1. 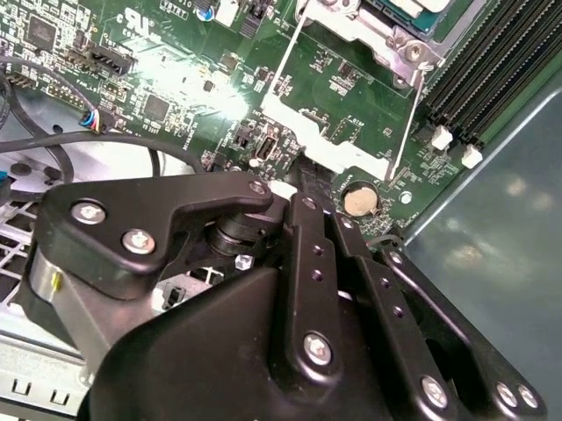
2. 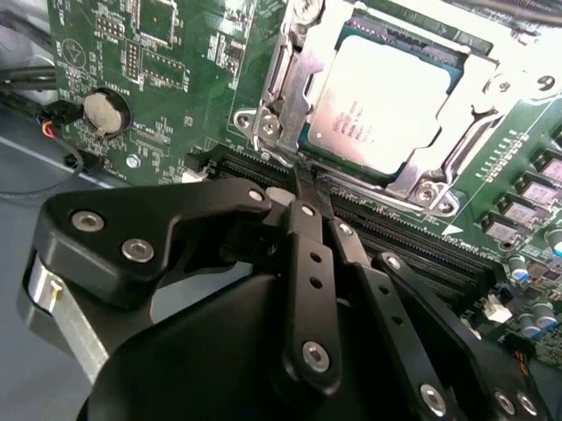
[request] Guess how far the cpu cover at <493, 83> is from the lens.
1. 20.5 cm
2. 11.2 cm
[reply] 2. 11.2 cm
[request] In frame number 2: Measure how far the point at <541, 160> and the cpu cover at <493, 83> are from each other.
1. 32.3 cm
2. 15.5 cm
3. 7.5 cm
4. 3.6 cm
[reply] 4. 3.6 cm
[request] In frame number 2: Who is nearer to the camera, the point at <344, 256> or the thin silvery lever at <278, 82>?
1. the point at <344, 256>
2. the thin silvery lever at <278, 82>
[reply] 1. the point at <344, 256>
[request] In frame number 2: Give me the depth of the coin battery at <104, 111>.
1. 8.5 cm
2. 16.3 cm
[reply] 2. 16.3 cm
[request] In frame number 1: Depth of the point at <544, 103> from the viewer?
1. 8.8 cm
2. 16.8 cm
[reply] 2. 16.8 cm
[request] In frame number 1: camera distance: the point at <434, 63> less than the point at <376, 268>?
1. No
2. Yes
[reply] 1. No
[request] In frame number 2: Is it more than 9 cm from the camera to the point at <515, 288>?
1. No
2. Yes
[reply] 2. Yes
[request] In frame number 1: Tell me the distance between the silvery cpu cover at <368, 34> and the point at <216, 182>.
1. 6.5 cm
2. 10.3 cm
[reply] 2. 10.3 cm
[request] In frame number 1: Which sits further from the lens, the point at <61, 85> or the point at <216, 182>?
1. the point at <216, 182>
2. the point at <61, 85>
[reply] 2. the point at <61, 85>
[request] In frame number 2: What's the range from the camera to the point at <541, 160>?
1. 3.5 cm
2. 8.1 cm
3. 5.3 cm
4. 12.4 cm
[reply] 4. 12.4 cm
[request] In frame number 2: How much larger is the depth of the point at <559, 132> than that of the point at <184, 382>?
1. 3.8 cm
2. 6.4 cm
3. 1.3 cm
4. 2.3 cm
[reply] 2. 6.4 cm
